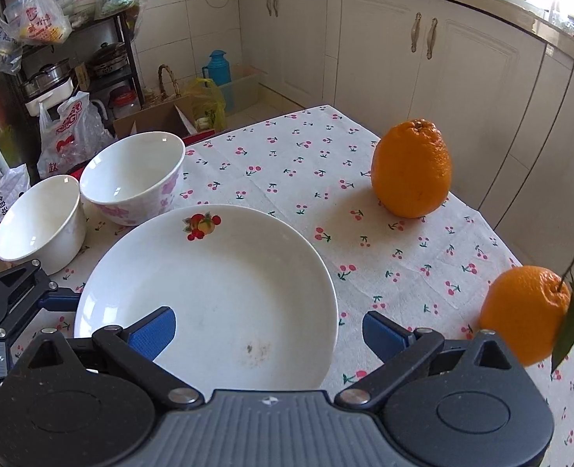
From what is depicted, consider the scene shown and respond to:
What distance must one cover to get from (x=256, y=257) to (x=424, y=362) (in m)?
0.168

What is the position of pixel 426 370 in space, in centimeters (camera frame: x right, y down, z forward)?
(4.2, 4.0, 7.2)

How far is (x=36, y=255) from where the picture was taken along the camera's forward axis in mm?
176

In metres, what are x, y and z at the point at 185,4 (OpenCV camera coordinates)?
(-0.542, -1.290, 1.183)

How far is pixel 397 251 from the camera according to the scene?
0.250m

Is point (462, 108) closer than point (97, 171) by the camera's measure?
No

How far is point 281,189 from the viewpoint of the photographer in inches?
11.67

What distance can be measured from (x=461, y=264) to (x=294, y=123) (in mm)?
278

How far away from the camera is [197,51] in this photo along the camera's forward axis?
143.9cm

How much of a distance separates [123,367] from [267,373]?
0.134m

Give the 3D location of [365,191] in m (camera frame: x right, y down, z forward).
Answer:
(0.083, -0.045, 0.300)

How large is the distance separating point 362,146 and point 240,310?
256 millimetres

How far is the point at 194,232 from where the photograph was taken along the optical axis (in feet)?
0.767

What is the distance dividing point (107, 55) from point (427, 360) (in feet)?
5.147

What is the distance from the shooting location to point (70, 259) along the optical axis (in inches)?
8.69

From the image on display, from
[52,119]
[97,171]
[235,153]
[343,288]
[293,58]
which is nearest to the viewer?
[343,288]

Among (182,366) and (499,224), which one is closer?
(182,366)

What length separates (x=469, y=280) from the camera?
0.230m

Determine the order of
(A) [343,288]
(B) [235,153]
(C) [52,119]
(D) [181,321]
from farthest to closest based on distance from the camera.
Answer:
(C) [52,119]
(B) [235,153]
(A) [343,288]
(D) [181,321]

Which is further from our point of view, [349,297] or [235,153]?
[235,153]

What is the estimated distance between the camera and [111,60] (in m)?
1.035

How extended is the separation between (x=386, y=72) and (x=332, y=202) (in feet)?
2.841

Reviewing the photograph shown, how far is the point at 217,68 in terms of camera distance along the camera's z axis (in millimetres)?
1387
